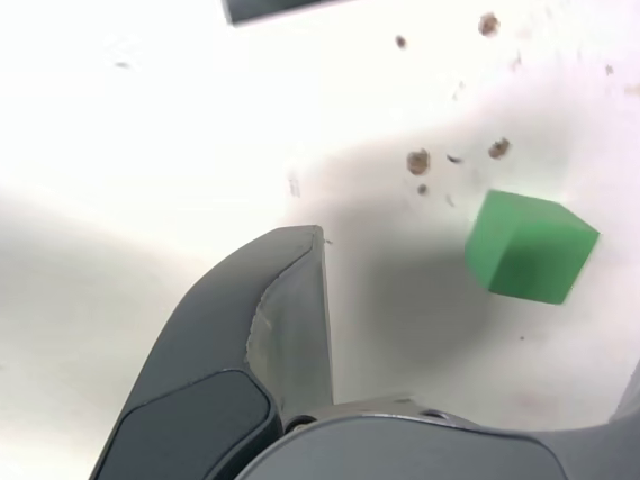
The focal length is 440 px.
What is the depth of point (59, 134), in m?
0.214
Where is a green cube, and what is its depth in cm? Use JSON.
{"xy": [529, 247], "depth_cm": 19.4}
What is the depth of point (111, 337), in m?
0.273
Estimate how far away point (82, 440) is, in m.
0.319
